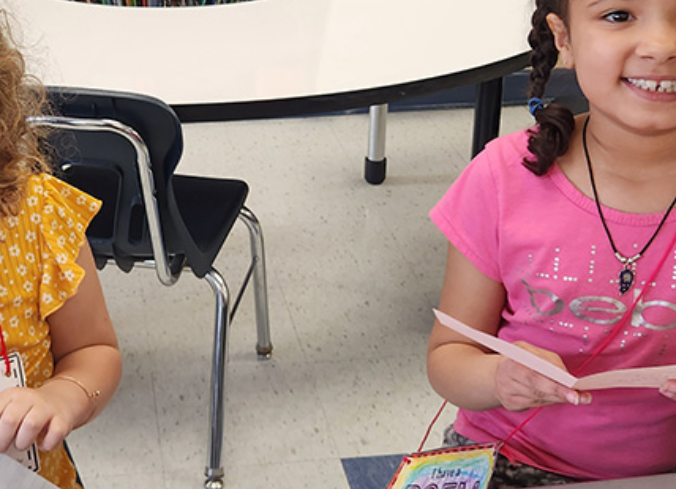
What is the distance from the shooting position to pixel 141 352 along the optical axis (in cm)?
226

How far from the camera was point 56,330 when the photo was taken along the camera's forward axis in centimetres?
110

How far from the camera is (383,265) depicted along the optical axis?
2640 mm

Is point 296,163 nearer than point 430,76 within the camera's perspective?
No

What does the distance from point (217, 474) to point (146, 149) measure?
2.15 feet

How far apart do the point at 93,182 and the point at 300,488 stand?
648mm

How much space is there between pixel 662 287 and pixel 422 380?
1.16 metres

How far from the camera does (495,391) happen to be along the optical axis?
106cm

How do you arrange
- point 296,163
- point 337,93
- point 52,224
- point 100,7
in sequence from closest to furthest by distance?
1. point 52,224
2. point 337,93
3. point 100,7
4. point 296,163

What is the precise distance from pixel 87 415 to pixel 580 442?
0.52 m

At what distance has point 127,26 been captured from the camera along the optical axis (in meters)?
1.96

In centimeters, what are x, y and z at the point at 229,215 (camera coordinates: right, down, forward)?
(-19, -5, 186)

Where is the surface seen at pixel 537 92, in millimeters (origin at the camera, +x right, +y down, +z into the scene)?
(224, -172, 1218)

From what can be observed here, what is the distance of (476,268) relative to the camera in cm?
115

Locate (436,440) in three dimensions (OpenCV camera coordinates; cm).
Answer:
(18, 37, 203)

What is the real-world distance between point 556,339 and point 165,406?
1.13 metres

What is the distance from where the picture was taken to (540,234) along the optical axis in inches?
43.9

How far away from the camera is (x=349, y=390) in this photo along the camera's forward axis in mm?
2192

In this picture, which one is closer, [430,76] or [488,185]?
[488,185]

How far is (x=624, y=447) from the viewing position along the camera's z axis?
1162 mm

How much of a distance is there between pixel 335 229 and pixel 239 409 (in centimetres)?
80

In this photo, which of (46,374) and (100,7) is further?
(100,7)

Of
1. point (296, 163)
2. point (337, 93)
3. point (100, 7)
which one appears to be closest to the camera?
point (337, 93)
